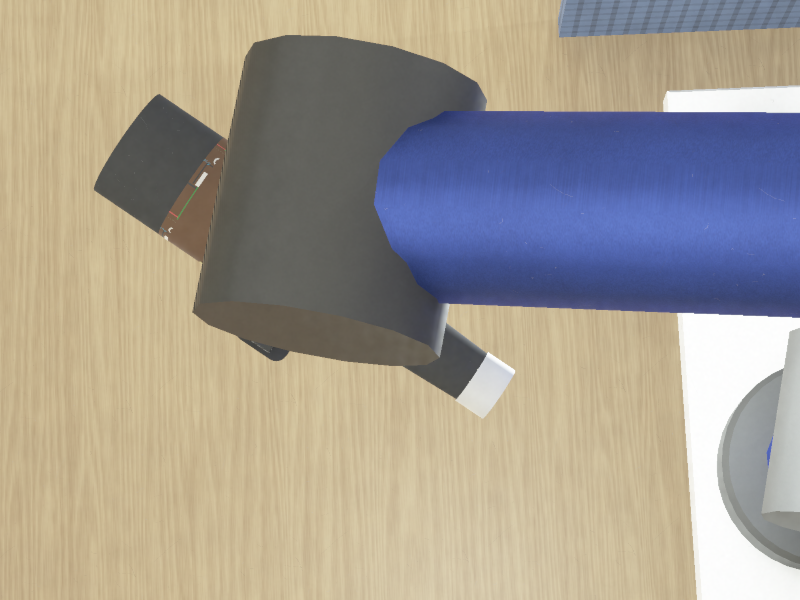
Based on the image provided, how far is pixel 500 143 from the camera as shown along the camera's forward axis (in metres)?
0.897

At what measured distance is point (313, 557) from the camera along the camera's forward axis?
7.387 ft

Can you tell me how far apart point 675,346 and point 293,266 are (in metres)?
1.429

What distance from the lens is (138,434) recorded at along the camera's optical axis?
227.7cm

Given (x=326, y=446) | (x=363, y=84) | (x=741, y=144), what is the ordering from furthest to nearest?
(x=326, y=446), (x=363, y=84), (x=741, y=144)

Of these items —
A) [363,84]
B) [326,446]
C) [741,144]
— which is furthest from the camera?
[326,446]

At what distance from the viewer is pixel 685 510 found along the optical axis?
88.96 inches

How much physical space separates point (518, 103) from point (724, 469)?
0.921 metres

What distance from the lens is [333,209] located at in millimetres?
905

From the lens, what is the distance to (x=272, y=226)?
0.909 m

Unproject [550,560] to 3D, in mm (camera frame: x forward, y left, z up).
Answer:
(2250, -147, -254)

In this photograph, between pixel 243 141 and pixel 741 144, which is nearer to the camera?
pixel 741 144

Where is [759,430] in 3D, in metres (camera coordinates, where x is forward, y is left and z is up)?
(1.483, -0.231, -0.084)

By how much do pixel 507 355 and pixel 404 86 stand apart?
4.539 feet

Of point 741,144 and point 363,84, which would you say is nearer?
point 741,144

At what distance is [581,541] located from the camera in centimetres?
225.4

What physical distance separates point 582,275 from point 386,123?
0.101 meters

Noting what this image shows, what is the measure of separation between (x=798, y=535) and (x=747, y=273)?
646mm

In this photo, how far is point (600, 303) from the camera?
897 mm

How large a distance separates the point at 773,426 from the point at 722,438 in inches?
1.40

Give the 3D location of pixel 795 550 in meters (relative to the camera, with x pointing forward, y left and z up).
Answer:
(1.467, -0.252, -0.159)

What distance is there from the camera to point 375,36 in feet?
7.741
